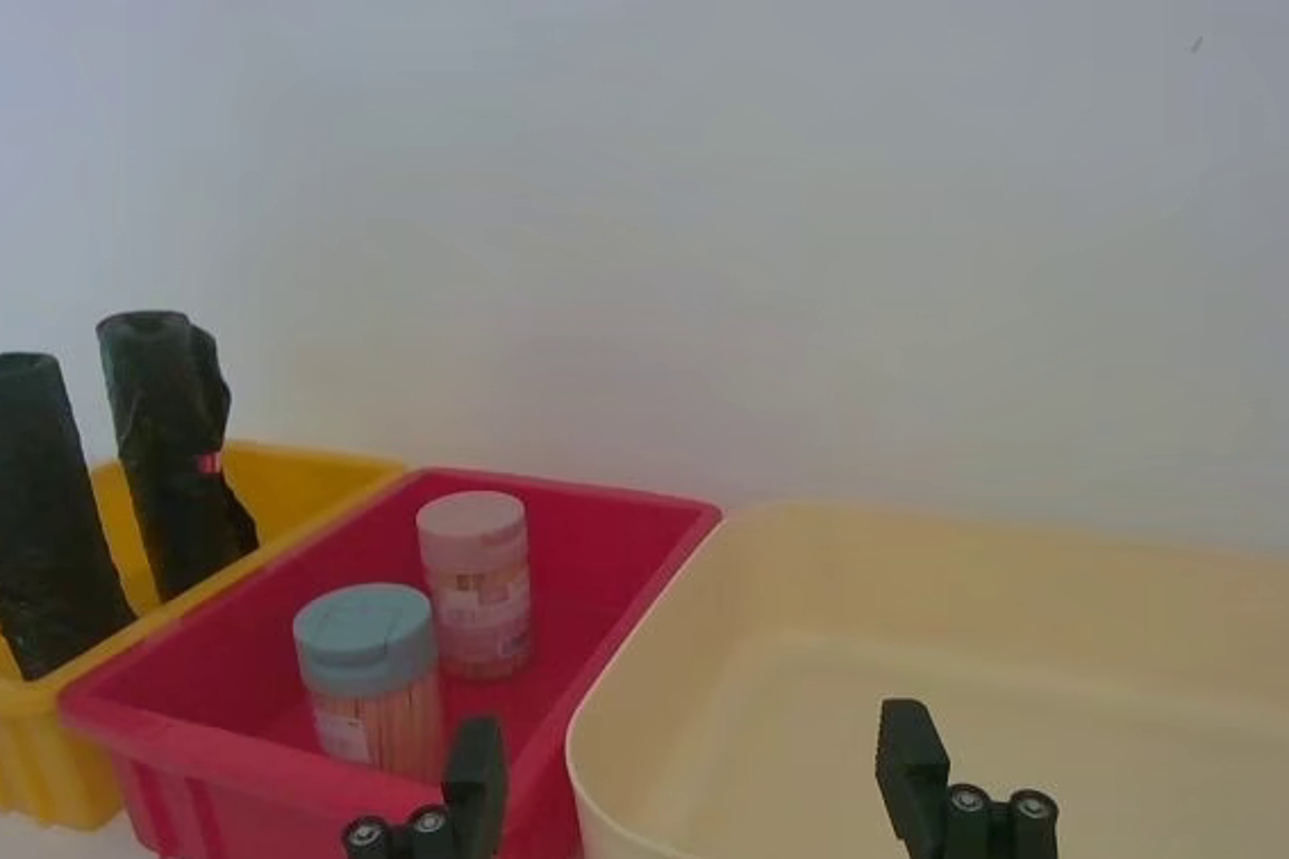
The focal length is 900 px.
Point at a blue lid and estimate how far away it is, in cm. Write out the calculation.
Position in the image: (367, 637)
Endpoints: (297, 654), (433, 627)
Size in the image = √((433 − 297)² + (654 − 627)²) = 139 px
Actual size ≈ 4.7 cm
Depth = focal length × actual size ÷ size in the image = 900 × 4.7 ÷ 139 = 30.4 cm
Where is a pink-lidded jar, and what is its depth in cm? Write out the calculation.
Position in the image: (471, 532)
Endpoints: (469, 491), (481, 677)
Size in the image = √((481 − 469)² + (677 − 491)²) = 186 px
Actual size ≈ 8.8 cm
Depth = focal length × actual size ÷ size in the image = 900 × 8.8 ÷ 186 = 42.6 cm
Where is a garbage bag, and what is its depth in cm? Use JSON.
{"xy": [7, 464], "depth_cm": 34.2}
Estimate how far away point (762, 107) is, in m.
0.427
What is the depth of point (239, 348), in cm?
59.8
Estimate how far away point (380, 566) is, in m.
0.460
